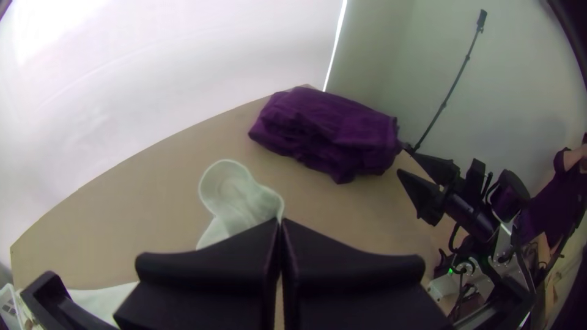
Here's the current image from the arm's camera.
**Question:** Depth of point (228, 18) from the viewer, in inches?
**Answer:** 18.4 in, roughly.

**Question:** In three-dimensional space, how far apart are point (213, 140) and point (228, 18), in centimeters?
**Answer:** Around 35.6 cm.

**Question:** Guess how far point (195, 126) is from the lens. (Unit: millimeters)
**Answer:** Close to 515 mm.

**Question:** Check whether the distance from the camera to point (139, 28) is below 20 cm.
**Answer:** no

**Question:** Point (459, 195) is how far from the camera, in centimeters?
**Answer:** Approximately 24.6 cm.

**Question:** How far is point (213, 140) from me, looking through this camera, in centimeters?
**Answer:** I'd estimate 48.6 cm.

